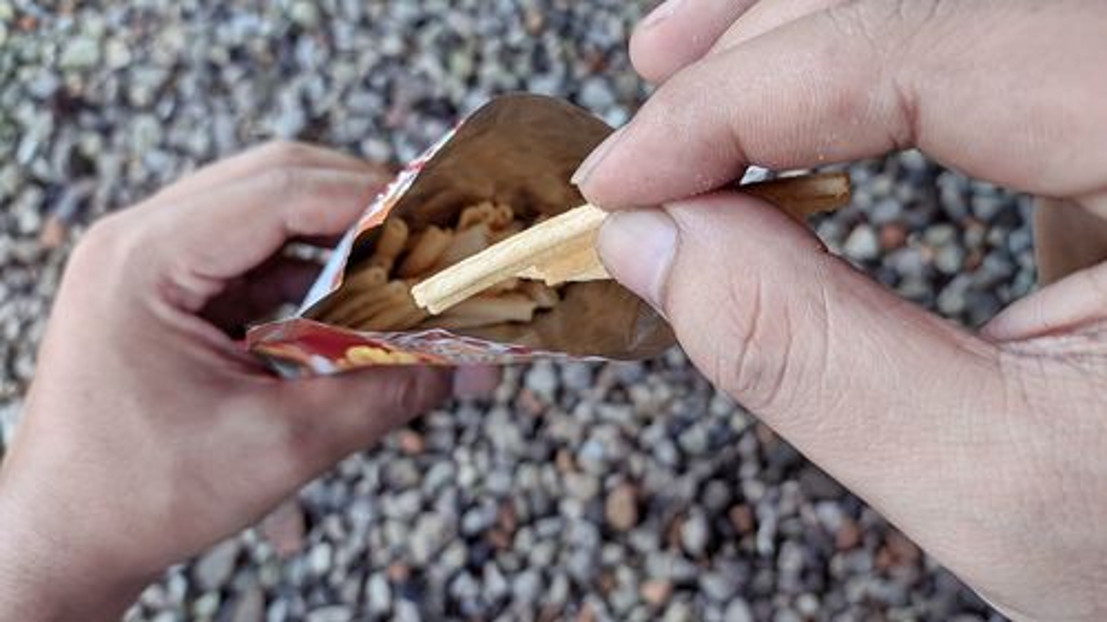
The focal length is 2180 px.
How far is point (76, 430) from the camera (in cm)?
42.0
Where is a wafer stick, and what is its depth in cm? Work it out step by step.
Position in the image: (576, 244)
Edges: (412, 293), (846, 178)
Size in pixels = sqrt((846 - 412)**2 + (293 - 178)**2) = 449 px
Real size ~ 7.0 cm
Depth = focal length * real size / size in pixels = 2180 * 7.0 / 449 = 34.0 cm
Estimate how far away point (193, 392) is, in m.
0.418
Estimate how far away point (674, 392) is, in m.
0.493
